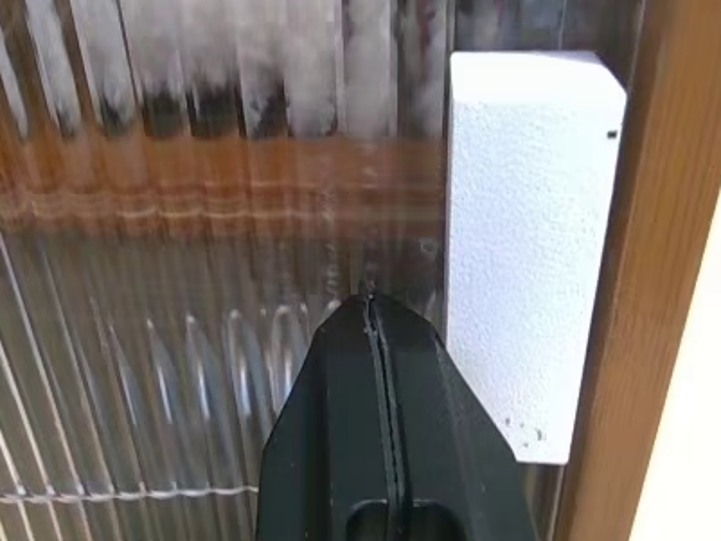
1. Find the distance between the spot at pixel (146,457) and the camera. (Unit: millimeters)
It's roughly 122 millimeters from the lens.
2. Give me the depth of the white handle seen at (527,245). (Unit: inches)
Estimated at 3.4 inches.
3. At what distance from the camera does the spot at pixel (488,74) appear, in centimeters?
It's roughly 8.3 centimeters from the lens.
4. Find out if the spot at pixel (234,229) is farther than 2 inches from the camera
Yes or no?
Yes.
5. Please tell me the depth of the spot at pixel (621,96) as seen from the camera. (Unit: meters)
0.079 meters.
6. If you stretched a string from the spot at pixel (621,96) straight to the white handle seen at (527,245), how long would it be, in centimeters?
It comes to 2.0 centimeters.
